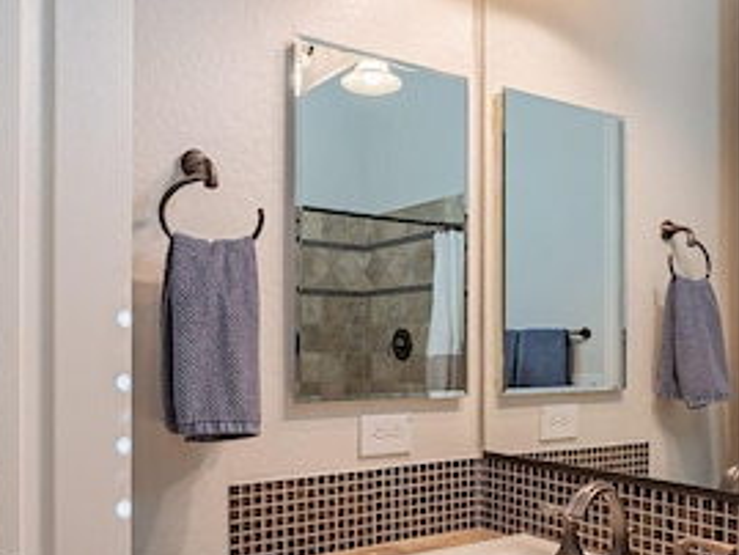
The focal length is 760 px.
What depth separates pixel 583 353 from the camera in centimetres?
155

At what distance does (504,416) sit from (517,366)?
113 mm

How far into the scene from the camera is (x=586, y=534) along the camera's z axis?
55.3 inches

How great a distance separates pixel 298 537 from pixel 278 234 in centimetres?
57

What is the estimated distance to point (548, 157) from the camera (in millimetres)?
1626

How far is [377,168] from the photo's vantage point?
1557 mm

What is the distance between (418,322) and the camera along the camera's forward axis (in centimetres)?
159

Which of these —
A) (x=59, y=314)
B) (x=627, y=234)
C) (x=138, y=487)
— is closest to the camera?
(x=59, y=314)

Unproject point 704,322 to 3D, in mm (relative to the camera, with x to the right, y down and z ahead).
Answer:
(573, 82, 1320)

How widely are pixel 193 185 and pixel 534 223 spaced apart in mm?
719

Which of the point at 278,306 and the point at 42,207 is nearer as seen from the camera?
the point at 42,207

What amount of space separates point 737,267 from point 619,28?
0.53 meters

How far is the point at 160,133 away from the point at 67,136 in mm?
284

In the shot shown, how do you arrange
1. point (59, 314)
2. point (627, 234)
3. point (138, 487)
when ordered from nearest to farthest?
point (59, 314) → point (138, 487) → point (627, 234)

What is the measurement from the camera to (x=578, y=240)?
5.16 ft

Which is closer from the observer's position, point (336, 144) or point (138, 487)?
point (138, 487)

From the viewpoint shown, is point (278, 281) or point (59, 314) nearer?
point (59, 314)

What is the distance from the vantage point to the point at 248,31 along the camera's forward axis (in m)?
1.44

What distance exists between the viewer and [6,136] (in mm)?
1007

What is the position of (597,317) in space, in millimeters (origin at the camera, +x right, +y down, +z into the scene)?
(452, 84, 1531)

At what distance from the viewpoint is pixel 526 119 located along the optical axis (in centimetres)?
166

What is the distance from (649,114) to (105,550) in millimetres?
1197

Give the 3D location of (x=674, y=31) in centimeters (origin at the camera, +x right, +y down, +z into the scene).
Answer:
(54, -43, 142)
